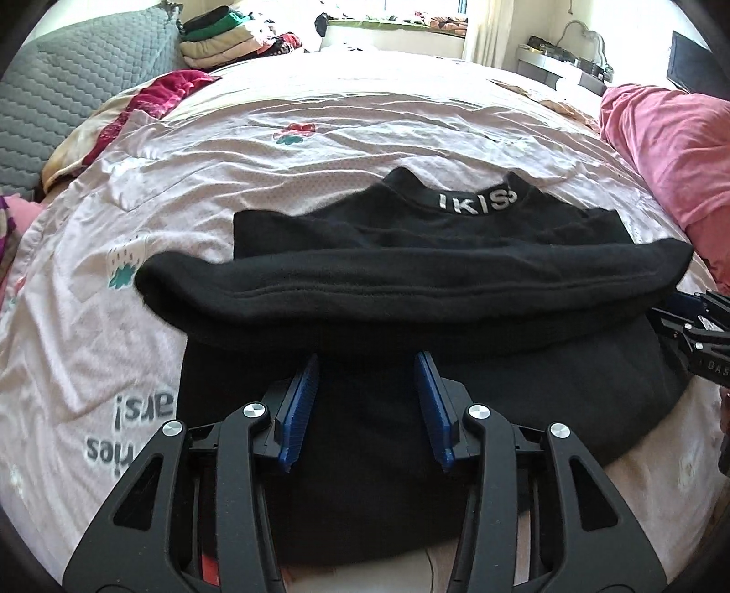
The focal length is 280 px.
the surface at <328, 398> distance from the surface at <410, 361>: 42 mm
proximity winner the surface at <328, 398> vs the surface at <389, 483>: the surface at <389, 483>
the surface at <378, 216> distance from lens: 217 mm
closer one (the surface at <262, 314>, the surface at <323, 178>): the surface at <262, 314>
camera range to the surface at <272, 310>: 110 mm
